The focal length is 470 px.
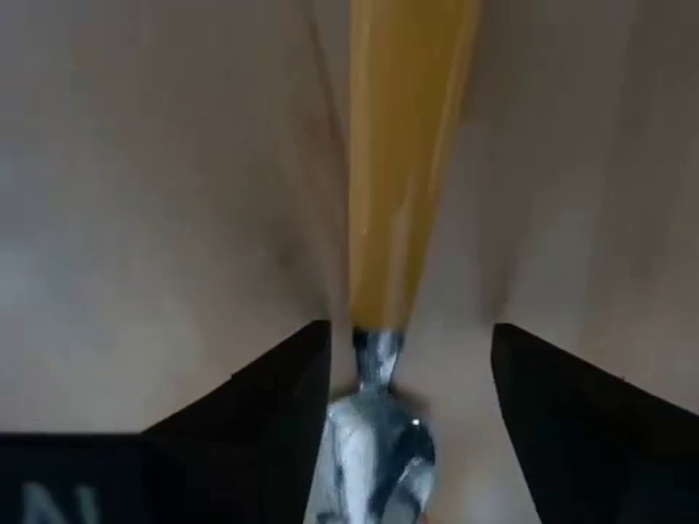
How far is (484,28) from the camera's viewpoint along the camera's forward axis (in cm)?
7.8

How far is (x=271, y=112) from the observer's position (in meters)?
0.09

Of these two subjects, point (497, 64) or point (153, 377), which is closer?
point (497, 64)

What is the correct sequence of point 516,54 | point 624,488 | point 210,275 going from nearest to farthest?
point 624,488, point 516,54, point 210,275

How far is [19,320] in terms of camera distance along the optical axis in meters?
0.13

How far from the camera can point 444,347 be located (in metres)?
0.13

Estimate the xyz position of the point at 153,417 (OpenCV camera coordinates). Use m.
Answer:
(-0.064, 0.051, 0.156)

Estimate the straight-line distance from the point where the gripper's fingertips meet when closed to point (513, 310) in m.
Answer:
0.03

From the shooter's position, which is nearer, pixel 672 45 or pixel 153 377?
pixel 672 45

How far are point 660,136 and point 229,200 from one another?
0.291 ft

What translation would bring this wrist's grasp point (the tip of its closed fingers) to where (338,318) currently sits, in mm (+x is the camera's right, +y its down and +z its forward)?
(-19, -6, 14)

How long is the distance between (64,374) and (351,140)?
0.12 m

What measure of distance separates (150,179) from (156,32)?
0.03 metres

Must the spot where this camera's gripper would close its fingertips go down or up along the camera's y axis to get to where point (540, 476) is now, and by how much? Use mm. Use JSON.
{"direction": "down", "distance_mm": 18}

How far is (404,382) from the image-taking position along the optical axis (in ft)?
0.46

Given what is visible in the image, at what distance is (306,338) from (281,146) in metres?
0.04

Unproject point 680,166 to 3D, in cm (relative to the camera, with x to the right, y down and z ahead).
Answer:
(6.9, -2.0, 9.3)

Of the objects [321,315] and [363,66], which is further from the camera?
[321,315]

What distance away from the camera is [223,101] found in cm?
8.9

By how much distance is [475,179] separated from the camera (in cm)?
9.7

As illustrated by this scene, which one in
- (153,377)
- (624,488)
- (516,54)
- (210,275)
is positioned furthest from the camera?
(153,377)

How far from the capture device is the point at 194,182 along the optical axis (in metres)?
0.10

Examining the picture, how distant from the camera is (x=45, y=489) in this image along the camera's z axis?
0.04m

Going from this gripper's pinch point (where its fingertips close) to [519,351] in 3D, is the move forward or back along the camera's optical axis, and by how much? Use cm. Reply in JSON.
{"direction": "back", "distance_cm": 2.0}

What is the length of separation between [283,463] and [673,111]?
9.4cm

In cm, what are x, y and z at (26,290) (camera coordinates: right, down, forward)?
(-8.0, 0.7, 12.1)

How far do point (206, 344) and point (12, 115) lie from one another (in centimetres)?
6.9
